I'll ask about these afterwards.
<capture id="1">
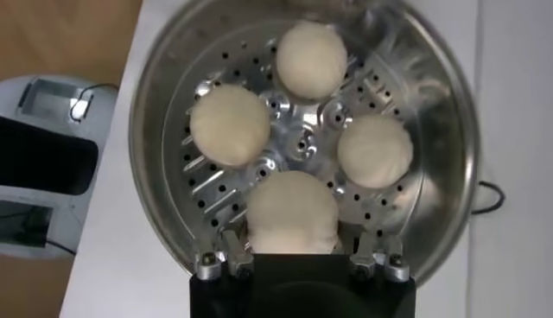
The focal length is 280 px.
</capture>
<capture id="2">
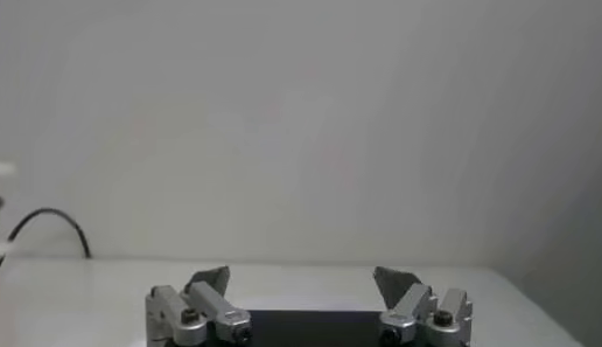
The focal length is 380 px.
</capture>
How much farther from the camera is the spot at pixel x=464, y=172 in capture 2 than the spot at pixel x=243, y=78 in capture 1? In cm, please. 24.5 cm
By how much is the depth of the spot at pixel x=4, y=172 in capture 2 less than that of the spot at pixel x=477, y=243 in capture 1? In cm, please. 17.9 cm
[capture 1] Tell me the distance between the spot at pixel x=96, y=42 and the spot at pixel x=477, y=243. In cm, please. 139.5 cm
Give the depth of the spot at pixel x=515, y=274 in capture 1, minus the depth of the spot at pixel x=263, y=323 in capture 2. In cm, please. 24.9 cm
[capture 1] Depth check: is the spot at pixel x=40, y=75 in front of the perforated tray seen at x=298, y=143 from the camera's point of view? no
